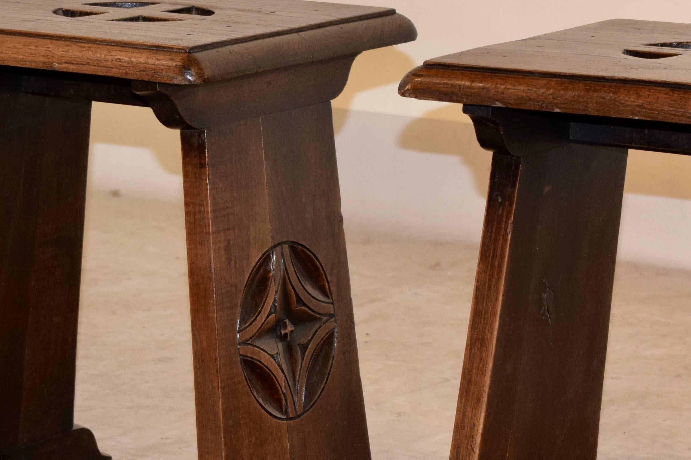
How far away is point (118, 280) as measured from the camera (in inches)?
175

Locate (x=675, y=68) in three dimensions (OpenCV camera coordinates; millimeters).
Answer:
(373, -183, 2284)

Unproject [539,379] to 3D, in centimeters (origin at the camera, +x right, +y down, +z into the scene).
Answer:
(24, 19, 252)

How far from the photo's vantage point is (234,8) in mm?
2836

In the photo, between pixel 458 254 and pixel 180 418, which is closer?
pixel 180 418

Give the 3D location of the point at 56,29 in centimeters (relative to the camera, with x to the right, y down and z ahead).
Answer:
(-37, -25, 258)

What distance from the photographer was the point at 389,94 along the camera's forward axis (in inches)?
202

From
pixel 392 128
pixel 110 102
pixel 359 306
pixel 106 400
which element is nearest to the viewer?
pixel 110 102

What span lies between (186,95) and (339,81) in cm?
36

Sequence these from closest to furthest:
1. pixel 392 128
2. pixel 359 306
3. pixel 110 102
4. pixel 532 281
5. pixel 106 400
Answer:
pixel 532 281 → pixel 110 102 → pixel 106 400 → pixel 359 306 → pixel 392 128

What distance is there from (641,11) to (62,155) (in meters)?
2.14

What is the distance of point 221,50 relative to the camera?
2.48m

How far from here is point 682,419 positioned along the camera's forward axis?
3494mm

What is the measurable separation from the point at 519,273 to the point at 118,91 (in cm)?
62

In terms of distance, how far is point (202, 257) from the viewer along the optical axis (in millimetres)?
2575

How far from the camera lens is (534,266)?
2.45 metres

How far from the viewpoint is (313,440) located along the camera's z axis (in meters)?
2.76

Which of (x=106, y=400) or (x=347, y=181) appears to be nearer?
(x=106, y=400)

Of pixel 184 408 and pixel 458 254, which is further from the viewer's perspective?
pixel 458 254

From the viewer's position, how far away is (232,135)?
8.56 ft

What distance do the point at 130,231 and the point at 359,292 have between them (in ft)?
2.59

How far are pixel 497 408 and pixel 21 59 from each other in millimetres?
736

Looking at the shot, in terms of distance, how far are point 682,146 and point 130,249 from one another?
2.57 metres
